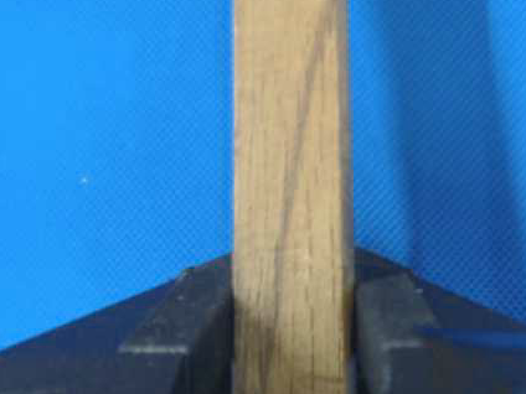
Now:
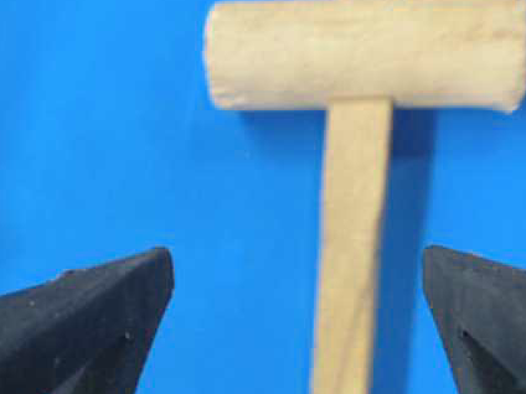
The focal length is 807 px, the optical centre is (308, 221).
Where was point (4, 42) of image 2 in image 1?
out of view
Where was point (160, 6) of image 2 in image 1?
out of view
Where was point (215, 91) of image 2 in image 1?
out of view
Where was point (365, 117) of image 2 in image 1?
out of view
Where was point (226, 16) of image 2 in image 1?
out of view
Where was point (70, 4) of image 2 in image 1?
out of view
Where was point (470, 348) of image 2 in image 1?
on the gripper
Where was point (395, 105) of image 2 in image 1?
out of view
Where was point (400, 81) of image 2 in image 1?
out of view
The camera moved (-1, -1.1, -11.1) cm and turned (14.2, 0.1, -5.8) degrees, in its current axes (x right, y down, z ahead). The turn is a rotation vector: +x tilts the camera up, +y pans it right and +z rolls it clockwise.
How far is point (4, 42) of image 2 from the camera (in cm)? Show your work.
Match in image 1: out of view, so can't triangulate
Depth ≈ 37.1 cm
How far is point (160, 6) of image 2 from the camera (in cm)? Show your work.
Match in image 1: out of view, so can't triangulate
Depth ≈ 36.4 cm
